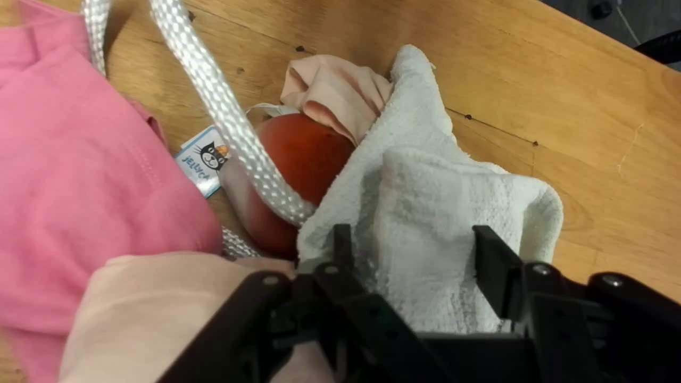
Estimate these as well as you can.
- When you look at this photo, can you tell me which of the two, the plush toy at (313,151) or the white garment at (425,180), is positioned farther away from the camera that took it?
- Looking at the plush toy at (313,151) and the white garment at (425,180), the one further back is the plush toy.
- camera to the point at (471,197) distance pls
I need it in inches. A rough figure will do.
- From the lens, the point at (471,197) is about 7 inches away.
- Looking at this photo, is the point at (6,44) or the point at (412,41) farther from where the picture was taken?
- Looking at the point at (6,44) and the point at (412,41), the one further back is the point at (412,41).
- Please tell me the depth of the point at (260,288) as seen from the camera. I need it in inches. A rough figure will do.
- In camera coordinates, the point at (260,288) has a depth of 4 inches.
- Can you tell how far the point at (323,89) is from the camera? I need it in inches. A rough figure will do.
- The point at (323,89) has a depth from the camera of 8 inches.
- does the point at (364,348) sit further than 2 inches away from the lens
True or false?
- true
